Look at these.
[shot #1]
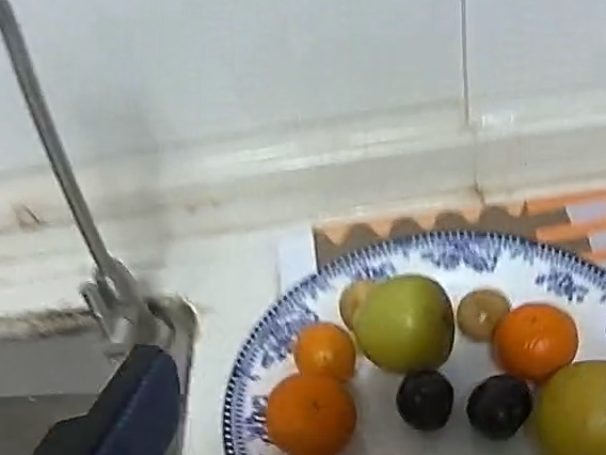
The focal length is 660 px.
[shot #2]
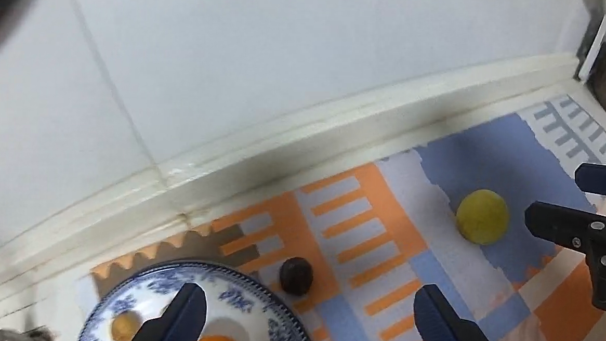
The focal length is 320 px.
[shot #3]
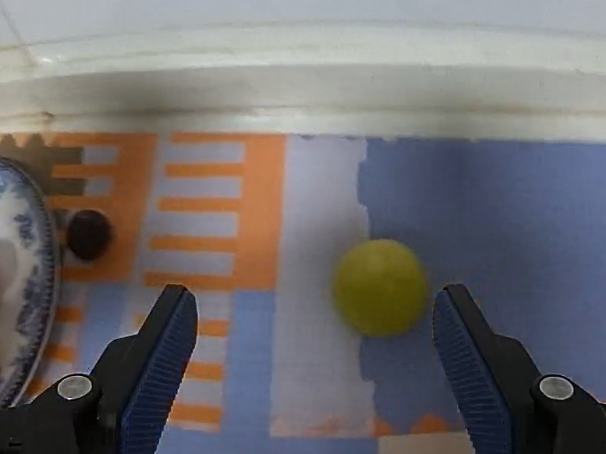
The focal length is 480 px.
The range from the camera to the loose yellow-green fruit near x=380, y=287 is 21.1 cm.
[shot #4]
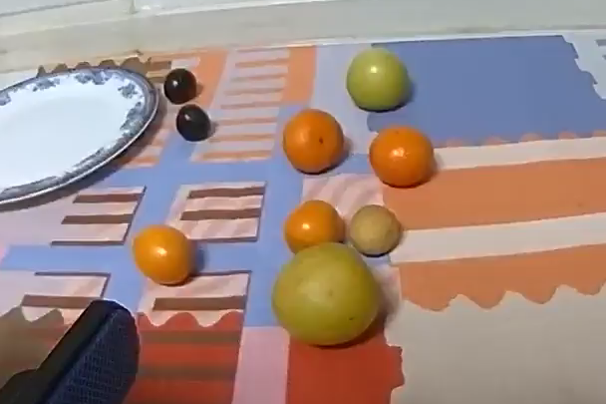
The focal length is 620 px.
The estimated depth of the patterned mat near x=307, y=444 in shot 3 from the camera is 20.4 cm.
